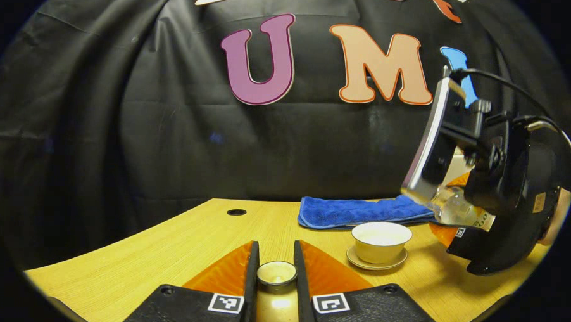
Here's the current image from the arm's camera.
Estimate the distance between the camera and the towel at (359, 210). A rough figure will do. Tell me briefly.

Roughly 42 centimetres from the viewpoint.

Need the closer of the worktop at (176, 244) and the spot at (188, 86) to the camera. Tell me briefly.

Closer: the worktop at (176, 244)

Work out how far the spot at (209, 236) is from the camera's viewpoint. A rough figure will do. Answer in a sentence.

It's 35 centimetres away.

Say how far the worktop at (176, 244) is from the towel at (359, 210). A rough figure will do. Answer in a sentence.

It's about 38 centimetres.

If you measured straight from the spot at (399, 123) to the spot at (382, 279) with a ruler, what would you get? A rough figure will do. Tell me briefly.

approx 51 centimetres

